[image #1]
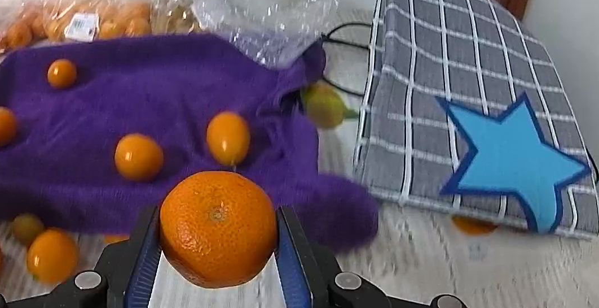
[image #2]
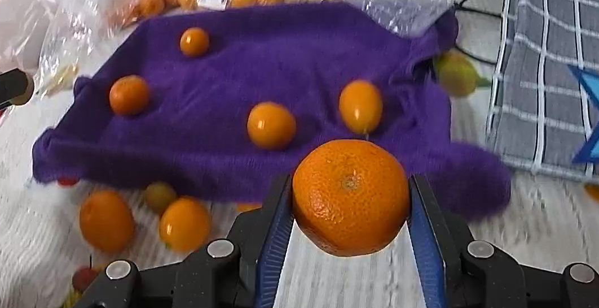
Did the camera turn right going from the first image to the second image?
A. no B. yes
A
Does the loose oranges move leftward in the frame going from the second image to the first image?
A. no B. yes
B
